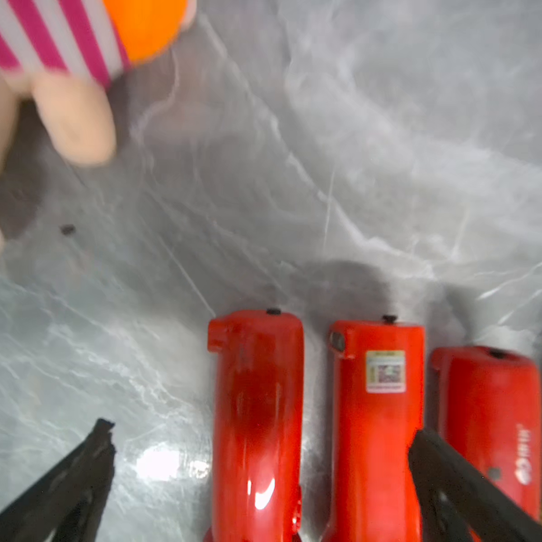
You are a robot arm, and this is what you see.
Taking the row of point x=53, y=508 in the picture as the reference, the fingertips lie above it.
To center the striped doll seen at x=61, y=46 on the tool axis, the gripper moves 6.6cm to the left and 10.5cm up.
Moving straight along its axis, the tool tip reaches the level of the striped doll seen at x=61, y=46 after 5.5cm.
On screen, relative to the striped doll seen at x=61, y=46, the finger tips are lower.
